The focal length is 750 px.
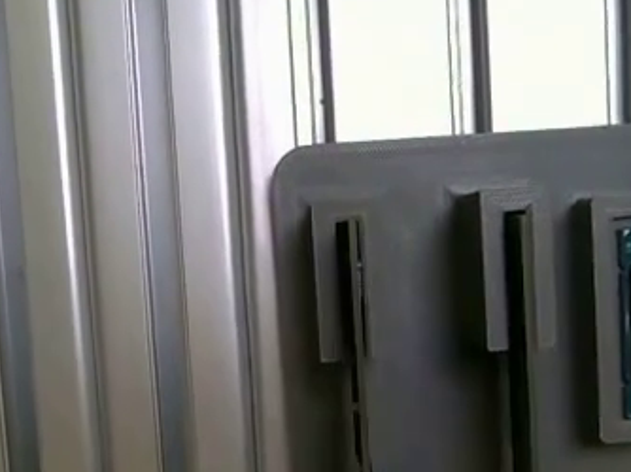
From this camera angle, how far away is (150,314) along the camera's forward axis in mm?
188

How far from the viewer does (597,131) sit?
18.2 centimetres

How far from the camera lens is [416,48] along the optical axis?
0.623ft

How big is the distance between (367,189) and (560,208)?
0.152 feet

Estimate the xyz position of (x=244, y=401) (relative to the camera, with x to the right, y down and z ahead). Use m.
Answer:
(-0.018, 0.042, 0.186)

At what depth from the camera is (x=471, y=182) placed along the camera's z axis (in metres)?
0.181

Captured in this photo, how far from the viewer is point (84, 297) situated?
0.617 feet

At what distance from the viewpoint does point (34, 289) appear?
0.187m

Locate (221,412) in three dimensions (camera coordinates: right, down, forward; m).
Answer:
(-0.024, 0.045, 0.186)

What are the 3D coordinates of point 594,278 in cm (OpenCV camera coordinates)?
(6.4, 1.0, 17.0)

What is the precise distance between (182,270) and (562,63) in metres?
0.108

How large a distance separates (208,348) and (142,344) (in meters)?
0.017

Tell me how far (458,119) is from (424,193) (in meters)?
0.023

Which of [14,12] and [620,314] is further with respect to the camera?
[14,12]

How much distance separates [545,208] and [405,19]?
0.059 meters

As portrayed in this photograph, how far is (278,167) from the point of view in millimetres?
182

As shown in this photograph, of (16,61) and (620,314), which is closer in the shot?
(620,314)

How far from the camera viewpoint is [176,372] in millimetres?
188

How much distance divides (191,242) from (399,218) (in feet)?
0.171

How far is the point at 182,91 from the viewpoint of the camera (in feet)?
0.622
